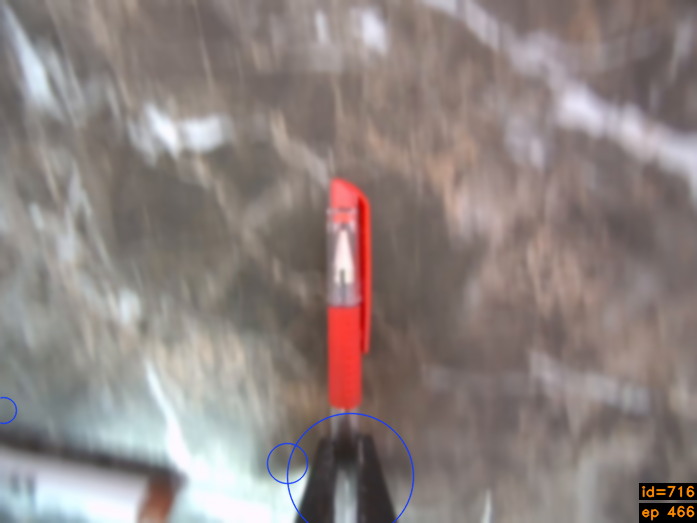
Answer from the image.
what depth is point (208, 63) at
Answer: 3.6 in
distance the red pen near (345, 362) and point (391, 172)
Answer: 2.3 in
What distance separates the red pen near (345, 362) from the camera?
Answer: 3.5 in
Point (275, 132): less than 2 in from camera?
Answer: no
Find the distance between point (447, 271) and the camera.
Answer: 3.9 in
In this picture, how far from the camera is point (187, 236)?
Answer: 3.7 in
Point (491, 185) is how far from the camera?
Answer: 3.9 in
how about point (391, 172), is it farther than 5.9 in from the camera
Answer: no
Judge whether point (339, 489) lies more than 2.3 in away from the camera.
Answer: yes
